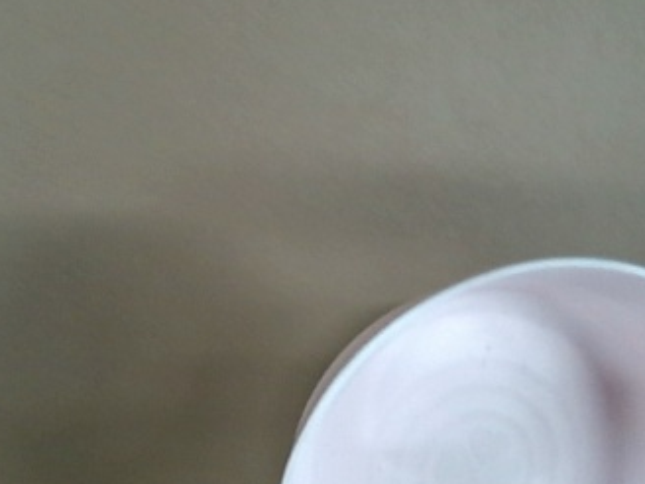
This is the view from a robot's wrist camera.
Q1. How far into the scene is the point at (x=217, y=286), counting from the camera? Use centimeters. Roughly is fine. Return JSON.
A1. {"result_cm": 31}

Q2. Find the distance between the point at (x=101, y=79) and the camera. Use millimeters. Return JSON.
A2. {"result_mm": 290}

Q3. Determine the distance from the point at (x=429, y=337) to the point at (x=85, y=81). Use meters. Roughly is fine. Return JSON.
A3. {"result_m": 0.17}

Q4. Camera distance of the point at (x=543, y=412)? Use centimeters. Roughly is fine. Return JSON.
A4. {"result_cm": 20}

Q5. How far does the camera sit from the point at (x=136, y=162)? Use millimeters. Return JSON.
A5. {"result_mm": 298}

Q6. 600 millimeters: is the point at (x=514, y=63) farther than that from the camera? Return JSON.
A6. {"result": false}

